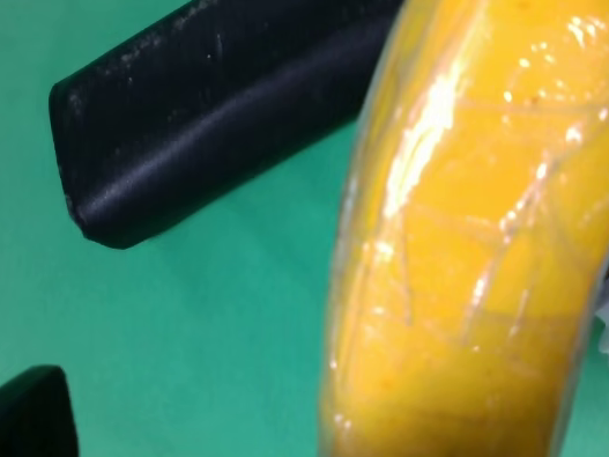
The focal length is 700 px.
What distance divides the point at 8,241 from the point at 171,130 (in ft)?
0.344

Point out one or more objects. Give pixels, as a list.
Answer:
- banana (490,245)

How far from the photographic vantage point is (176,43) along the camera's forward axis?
0.248m

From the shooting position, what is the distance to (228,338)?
261 mm

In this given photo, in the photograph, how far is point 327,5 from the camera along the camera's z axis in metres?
0.235

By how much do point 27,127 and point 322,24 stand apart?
0.148 m

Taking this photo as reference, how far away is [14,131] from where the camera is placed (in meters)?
0.310

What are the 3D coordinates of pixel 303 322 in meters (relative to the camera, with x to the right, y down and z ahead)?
(0.000, 0.034, 0.253)

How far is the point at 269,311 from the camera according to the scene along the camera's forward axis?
10.14 inches

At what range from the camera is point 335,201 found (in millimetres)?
257

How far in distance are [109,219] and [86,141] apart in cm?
2.9

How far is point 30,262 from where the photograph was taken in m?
0.294

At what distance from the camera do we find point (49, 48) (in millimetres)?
313

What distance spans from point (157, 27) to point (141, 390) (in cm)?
13.4

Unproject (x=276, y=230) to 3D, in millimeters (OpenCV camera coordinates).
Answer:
(-10, 1, 262)
